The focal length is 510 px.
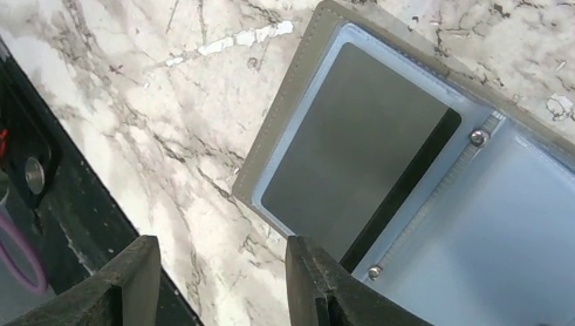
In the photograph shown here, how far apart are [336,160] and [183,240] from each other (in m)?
0.133

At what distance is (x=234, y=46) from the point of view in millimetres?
260

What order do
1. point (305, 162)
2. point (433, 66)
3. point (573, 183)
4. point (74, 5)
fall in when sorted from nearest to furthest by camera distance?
point (573, 183)
point (433, 66)
point (305, 162)
point (74, 5)

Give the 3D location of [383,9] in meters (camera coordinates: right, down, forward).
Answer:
(0.038, -0.062, 0.210)

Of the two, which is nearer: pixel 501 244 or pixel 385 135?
pixel 501 244

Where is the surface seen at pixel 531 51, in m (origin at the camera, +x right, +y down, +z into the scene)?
(0.083, -0.038, 0.181)

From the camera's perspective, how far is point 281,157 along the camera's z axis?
22.9 centimetres

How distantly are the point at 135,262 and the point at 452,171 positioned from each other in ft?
0.408

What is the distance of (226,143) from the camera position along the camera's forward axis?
27.2 centimetres

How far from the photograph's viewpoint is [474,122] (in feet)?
0.607

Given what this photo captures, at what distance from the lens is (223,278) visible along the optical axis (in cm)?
28.7

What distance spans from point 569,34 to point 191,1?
182 mm

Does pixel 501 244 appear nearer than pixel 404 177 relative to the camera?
Yes

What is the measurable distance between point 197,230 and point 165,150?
52 millimetres

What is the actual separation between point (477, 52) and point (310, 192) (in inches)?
3.35

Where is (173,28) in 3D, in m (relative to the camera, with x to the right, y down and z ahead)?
(-0.064, -0.076, 0.285)

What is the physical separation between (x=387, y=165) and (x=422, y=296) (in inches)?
2.05

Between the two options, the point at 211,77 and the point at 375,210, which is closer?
the point at 375,210

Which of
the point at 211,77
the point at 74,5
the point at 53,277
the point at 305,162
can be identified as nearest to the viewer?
the point at 305,162

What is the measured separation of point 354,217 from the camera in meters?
0.213

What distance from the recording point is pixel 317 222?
8.82 inches

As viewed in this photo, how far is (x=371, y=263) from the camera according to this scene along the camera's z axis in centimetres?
21.5

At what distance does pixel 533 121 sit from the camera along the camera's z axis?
0.599ft
